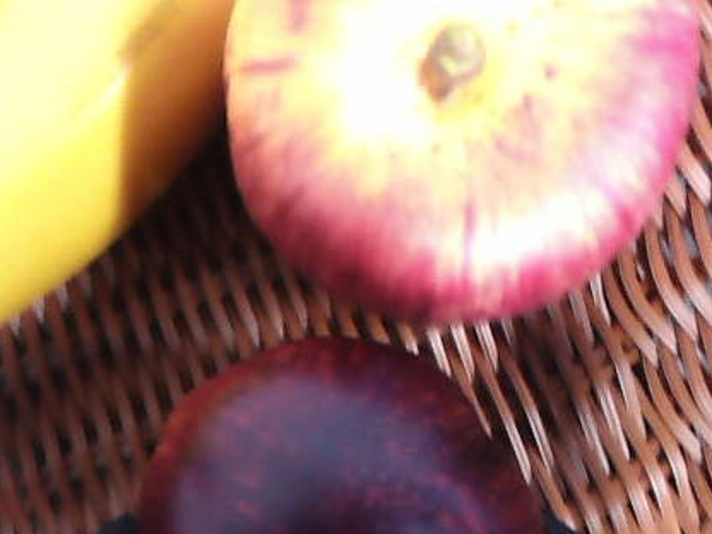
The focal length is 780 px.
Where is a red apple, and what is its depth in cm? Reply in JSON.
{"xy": [461, 106], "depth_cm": 10.0}
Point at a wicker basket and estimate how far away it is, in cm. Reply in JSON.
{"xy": [682, 406], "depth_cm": 15.3}
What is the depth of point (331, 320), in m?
0.16
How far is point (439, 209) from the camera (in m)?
0.10
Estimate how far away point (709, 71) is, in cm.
12.7
